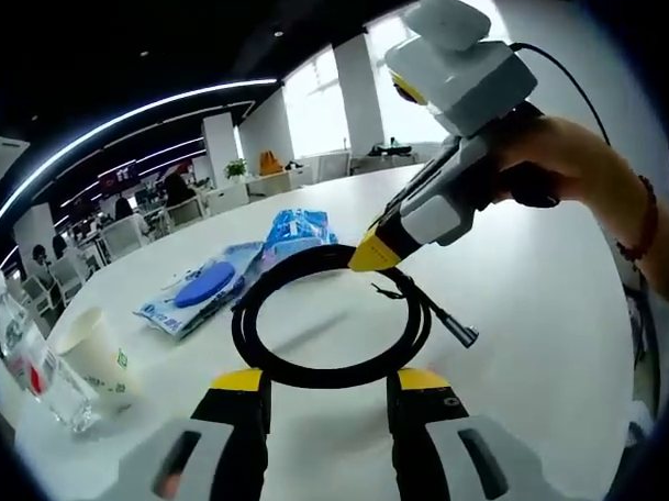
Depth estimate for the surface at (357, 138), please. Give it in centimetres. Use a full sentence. The surface at (357, 138) appears at a camera distance of 295 cm.
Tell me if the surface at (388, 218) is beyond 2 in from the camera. Yep.
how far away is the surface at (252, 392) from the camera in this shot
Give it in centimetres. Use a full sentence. The camera is separated from the surface at (252, 392) by 8 cm.
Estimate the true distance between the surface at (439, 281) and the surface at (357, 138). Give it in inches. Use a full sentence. Measured in 3D, the distance from the surface at (439, 281) to the surface at (357, 138) is 123 in.
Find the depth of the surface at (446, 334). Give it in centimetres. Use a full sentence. The distance between the lens and the surface at (446, 334) is 17 cm.
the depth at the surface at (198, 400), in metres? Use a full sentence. Relative to the camera, the surface at (198, 400) sits at a depth of 0.14 m.
